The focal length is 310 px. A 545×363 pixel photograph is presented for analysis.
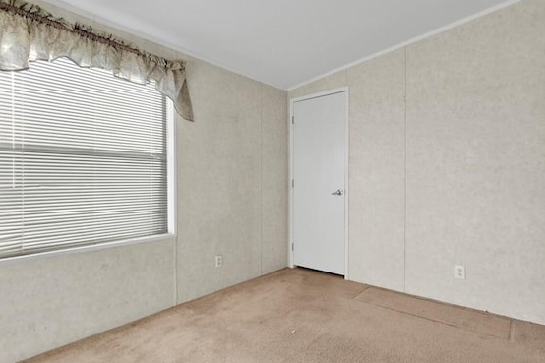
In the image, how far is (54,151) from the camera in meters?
2.09

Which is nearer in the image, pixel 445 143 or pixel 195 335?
pixel 195 335

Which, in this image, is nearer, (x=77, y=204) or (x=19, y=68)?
(x=19, y=68)

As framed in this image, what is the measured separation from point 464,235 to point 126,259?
284cm

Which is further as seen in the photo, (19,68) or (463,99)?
(463,99)

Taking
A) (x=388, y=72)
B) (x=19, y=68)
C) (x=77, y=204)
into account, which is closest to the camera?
(x=19, y=68)

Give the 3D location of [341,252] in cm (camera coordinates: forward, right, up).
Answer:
(354, 79, -81)

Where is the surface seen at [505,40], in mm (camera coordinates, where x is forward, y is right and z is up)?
(2553, 1881, 1135)

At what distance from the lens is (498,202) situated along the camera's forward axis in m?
2.57

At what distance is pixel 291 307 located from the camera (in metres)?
2.74

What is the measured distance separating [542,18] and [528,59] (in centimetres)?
30

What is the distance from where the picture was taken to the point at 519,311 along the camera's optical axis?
2.46m

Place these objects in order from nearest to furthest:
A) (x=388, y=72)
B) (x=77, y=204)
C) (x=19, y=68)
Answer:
(x=19, y=68) → (x=77, y=204) → (x=388, y=72)

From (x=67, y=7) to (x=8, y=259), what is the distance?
5.42ft

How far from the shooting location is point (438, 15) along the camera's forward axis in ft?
8.61

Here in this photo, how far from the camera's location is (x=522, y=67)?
2.47 metres

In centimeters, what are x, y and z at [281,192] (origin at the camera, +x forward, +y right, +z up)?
(394, 12, -14)

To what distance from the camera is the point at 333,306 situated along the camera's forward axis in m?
2.76

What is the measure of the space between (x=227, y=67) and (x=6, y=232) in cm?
229

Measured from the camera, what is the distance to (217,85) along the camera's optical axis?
3.12 metres

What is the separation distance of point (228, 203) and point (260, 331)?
4.39 feet

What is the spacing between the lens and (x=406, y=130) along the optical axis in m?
3.06

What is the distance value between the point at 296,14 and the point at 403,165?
1.70 metres
